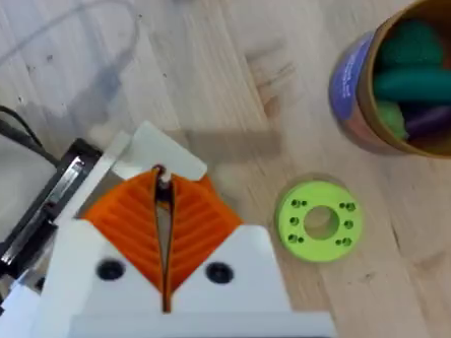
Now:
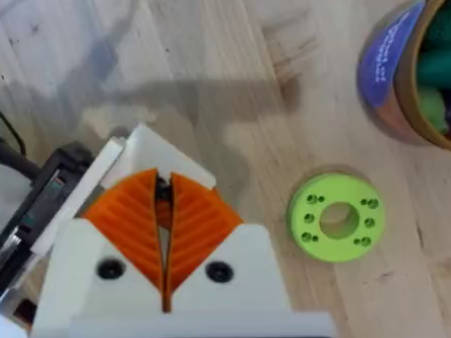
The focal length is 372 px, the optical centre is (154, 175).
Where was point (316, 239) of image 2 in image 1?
[301, 240]
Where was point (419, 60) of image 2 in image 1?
[376, 78]
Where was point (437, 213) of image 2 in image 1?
[409, 216]
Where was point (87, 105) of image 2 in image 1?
[95, 122]
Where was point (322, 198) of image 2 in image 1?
[305, 202]
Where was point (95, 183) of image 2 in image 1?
[107, 169]
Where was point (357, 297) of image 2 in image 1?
[343, 298]
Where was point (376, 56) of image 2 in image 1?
[342, 76]
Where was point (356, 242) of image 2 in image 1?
[337, 242]
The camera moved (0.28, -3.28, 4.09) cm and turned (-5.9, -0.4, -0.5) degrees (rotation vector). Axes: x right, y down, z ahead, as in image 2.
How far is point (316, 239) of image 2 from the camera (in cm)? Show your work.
Match in image 1: (301, 240)
Lens distortion: small
With the camera's turn undone = (301, 240) rotated by (5.9, 0.4, 0.5) degrees = (302, 202)
Disparity in y = 202 - 239 = -37 px
Pixels from centre = 202 - 175 = 27 px
Depth = (focal length * move down - pixels from centre * move ahead) / disparity = (372 * (-3.28) - 27 * 4.09) / (-37) = (-1220.16 - 110.43) / (-37) = -1330.59 / (-37) = 36.0 cm
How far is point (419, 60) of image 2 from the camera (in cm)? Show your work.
Match in image 1: (376, 78)
Lens distortion: small
With the camera's turn undone = (376, 78) rotated by (5.9, 0.4, 0.5) degrees = (388, 37)
Disparity in x = 388 - 419 = -31 px
Pixels from centre = 388 - 154 = 234 px
Depth = (focal length * move right - pixels from centre * move ahead) / disparity = (372 * 0.28 - 234 * 4.09) / (-31) = (104.16 - 957.06) / (-31) = -852.9 / (-31) = 27.5 cm
